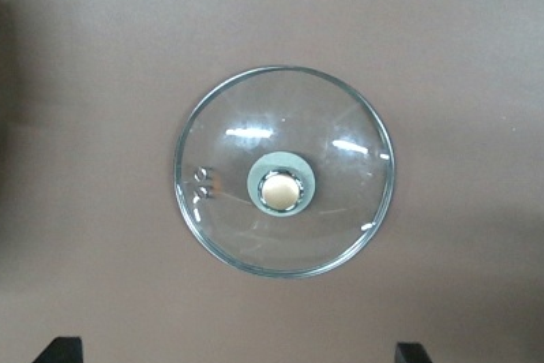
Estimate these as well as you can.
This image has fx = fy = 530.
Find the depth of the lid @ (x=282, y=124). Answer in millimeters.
About 574mm from the camera.
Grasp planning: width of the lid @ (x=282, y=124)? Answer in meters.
Close to 0.246m.
